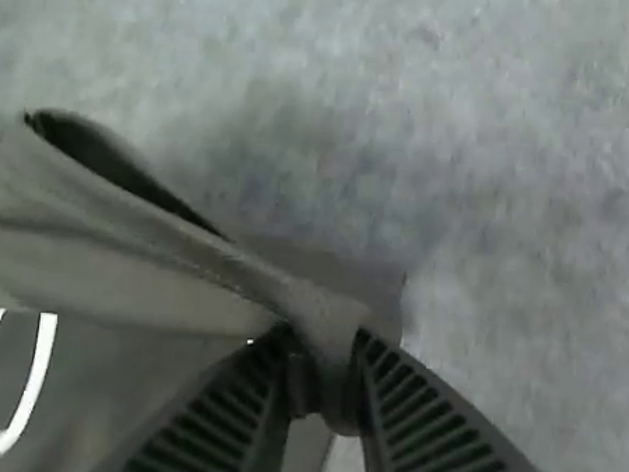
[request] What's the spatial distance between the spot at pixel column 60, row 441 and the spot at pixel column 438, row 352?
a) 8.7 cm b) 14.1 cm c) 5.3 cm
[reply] b
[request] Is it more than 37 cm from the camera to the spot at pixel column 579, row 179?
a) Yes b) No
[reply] b
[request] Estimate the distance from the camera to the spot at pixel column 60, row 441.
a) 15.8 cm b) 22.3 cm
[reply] b
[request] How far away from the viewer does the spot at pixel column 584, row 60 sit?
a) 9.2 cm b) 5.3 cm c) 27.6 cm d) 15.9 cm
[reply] c
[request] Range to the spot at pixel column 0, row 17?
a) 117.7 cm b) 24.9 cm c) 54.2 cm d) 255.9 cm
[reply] b
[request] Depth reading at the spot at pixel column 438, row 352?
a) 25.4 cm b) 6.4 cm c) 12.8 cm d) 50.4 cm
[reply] a
